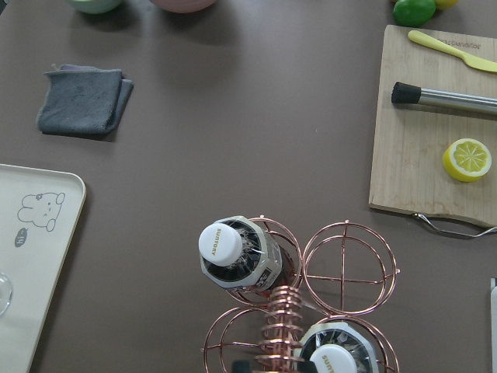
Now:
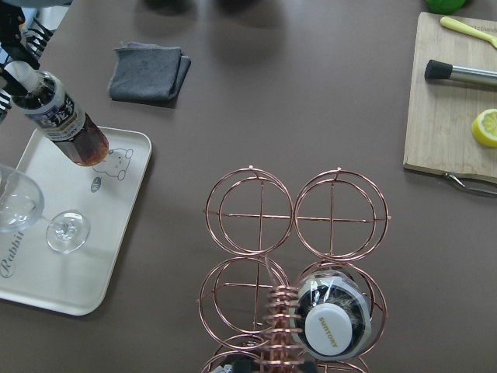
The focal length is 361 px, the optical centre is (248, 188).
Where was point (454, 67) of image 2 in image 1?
[423, 91]
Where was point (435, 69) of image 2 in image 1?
[402, 93]
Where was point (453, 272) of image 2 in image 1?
[425, 328]
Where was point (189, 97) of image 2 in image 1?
[130, 128]
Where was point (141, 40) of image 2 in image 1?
[76, 62]
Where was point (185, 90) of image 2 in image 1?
[125, 120]
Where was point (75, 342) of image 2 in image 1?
out of view
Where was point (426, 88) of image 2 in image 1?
[393, 114]
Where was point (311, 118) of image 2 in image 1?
[268, 150]
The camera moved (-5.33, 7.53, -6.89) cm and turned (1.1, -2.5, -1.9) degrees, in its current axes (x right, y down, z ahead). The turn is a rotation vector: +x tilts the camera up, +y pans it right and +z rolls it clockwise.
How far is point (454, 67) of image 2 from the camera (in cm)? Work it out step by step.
In image 1: (423, 91)
Lens distortion: small
Without the rotation = (423, 91) rotated by (-1.1, 2.5, 1.9) degrees = (445, 102)
Parallax in y = 102 − 67 = 35 px
Pixels from centre = 102 − 188 = -86 px
Depth = (focal length × move down − pixels from centre × move ahead) / parallax = (361 × 7.53 − (-86) × (-6.89)) / 35 = (2718.33 − 592.54) / 35 = 2125.79 / 35 = 60.7 cm
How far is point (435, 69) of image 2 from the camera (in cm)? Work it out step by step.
In image 1: (402, 93)
Lens distortion: small
Without the rotation = (402, 93) rotated by (-1.1, 2.5, 1.9) degrees = (423, 104)
Parallax in y = 104 − 69 = 35 px
Pixels from centre = 104 − 188 = -84 px
Depth = (focal length × move down − pixels from centre × move ahead) / parallax = (361 × 7.53 − (-84) × (-6.89)) / 35 = (2718.33 − 578.76) / 35 = 2139.57 / 35 = 61.1 cm
